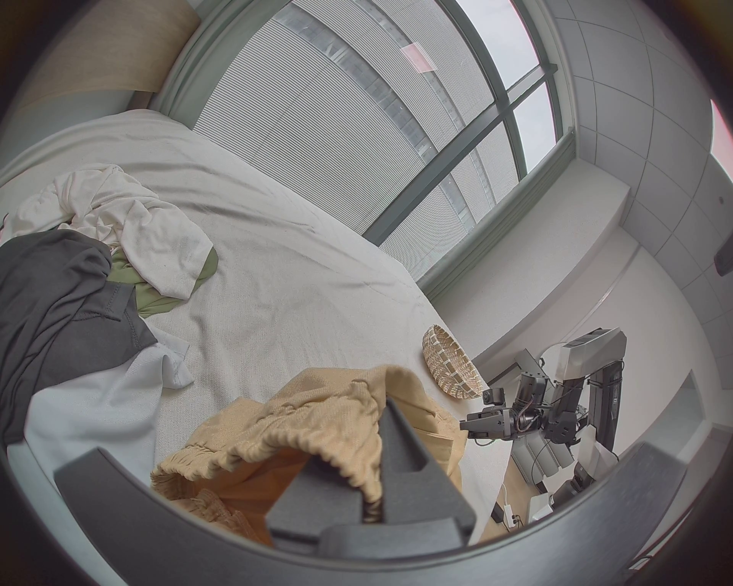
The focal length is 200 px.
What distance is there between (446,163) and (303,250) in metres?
1.28

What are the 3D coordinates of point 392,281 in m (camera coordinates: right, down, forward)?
(0.138, -0.059, 1.003)

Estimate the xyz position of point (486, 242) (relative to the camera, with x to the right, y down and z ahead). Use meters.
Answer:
(1.222, -0.505, 1.772)

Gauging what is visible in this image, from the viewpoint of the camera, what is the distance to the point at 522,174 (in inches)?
60.54

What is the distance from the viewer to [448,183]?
4.354ft

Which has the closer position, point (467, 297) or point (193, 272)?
point (193, 272)

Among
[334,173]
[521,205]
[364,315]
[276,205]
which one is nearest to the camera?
[364,315]

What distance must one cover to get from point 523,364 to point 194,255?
101.29 inches

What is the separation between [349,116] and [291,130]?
339 millimetres

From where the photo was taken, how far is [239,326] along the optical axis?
0.24m

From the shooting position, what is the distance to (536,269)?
60.51 inches

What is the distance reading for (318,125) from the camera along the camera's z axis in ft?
2.85

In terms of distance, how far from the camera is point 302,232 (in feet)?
2.04

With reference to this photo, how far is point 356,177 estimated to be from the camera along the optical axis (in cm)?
117.6

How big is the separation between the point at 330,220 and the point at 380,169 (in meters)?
0.55

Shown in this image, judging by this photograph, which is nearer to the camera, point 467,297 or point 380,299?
point 380,299

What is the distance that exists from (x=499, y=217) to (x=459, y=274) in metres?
0.70

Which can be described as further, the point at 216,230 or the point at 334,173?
the point at 334,173

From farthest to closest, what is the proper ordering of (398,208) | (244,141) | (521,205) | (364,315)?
(521,205)
(398,208)
(244,141)
(364,315)

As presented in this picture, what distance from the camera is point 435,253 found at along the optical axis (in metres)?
1.82

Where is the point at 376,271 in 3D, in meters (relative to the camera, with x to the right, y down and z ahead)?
(0.049, -0.098, 0.909)

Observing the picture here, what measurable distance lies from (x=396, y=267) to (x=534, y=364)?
1.81 m

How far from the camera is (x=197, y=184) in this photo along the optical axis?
35.9 centimetres
